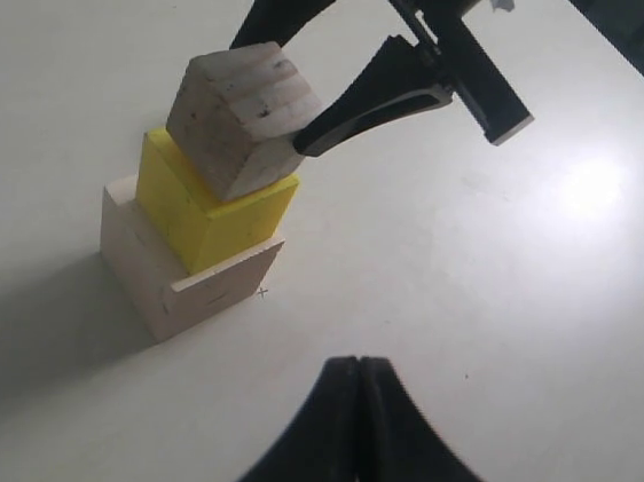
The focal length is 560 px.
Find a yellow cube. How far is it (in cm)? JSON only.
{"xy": [205, 229], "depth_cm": 28.2}
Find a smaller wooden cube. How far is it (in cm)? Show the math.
Location: (243, 102)
Endpoints: (200, 57), (287, 174)
Size in pixels = √((287 - 200)² + (174 - 57)²) = 146 px
Actual size ≈ 7.0 cm
Distance from the camera = focal length · actual size / size in pixels = 560 · 7.0 / 146 = 26.8 cm
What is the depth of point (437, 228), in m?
0.521
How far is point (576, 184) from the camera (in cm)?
63.8
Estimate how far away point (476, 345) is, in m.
0.471
